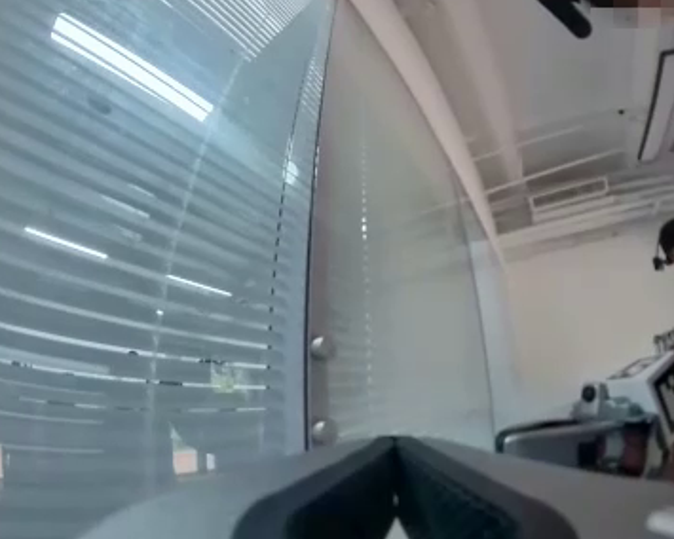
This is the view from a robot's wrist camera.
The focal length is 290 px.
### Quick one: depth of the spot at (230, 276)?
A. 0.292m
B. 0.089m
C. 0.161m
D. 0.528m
A. 0.292m

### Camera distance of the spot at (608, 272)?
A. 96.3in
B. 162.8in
A. 96.3in

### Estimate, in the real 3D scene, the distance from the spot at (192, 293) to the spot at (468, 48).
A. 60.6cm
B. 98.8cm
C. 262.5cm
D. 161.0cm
C. 262.5cm

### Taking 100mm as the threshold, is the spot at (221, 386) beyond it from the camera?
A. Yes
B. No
A. Yes

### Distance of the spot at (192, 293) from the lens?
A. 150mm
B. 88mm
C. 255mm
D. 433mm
C. 255mm

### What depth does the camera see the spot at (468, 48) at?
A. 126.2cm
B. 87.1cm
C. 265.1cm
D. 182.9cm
D. 182.9cm

